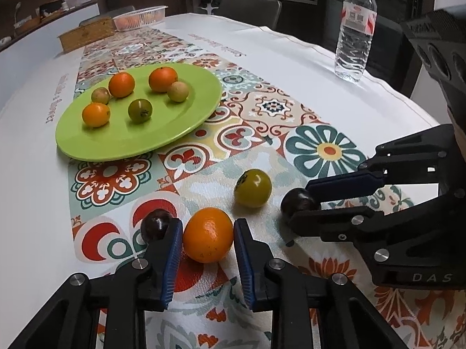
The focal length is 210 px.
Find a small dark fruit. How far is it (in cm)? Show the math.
Pixel: (155, 223)
Endpoints: (146, 243), (162, 208)
Apparent size = sqrt((162 - 146)^2 + (243 - 208)^2) = 38 px
Actual size: about 2.5 cm
Depth = focal length * actual size / apparent size = 210 * 2.5 / 38 = 13.8 cm
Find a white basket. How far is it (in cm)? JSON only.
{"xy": [143, 17], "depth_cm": 71.4}
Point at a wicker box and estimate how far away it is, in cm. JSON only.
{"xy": [82, 36], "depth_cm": 67.5}
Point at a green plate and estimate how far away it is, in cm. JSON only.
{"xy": [120, 139], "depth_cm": 21.2}
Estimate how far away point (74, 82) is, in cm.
38.0
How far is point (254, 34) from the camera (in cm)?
51.2
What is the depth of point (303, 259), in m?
0.126
